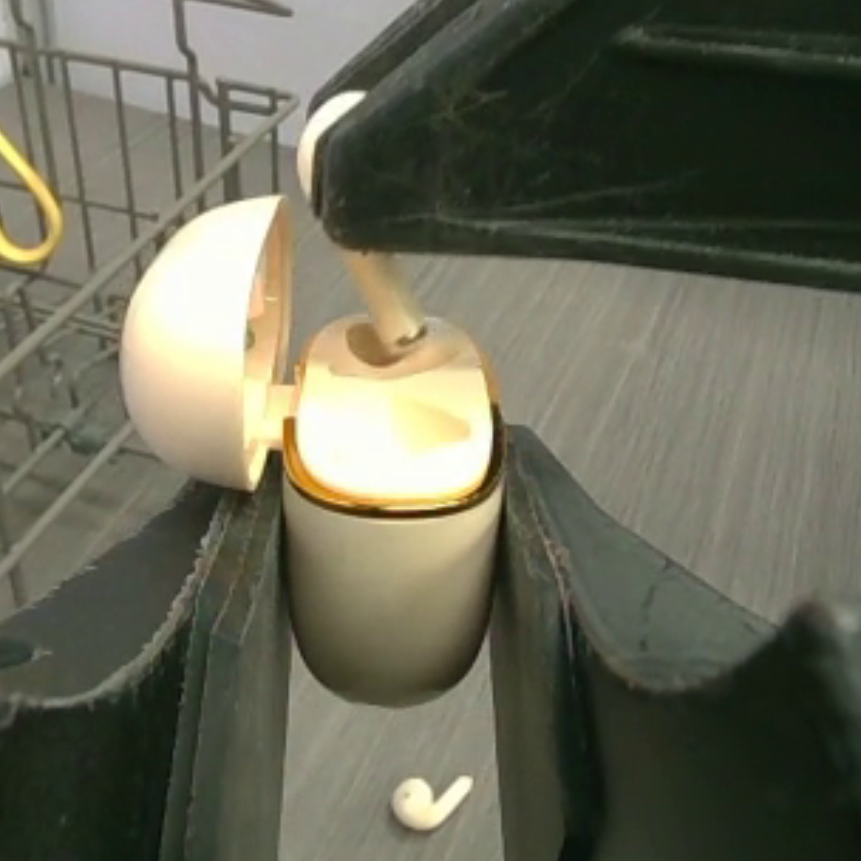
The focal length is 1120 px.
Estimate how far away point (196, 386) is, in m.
0.102
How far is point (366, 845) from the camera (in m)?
0.383
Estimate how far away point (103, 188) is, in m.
0.762
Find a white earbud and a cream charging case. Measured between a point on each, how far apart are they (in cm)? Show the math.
White earbud: pixel (417, 808), depth ≈ 38.6 cm
Cream charging case: pixel (392, 446), depth ≈ 11.1 cm
Difference in the image plane ≈ 16.0 cm
Depth difference = 38.6 − 11.1 = 27.5 cm
Total distance = √(difference in the image plane² + depth difference²) = √(16.0² + 27.5²) = 31.8 cm
